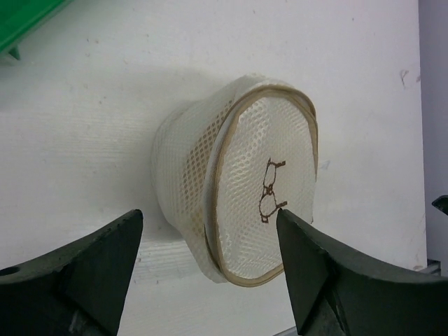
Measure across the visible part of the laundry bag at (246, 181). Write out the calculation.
True size ≈ 16.6 cm
Opposite edges: (153, 181), (316, 181)
Apparent size = 316 − 153 = 163 px
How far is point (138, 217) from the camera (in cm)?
14.2
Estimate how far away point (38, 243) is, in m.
0.23
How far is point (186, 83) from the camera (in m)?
0.31
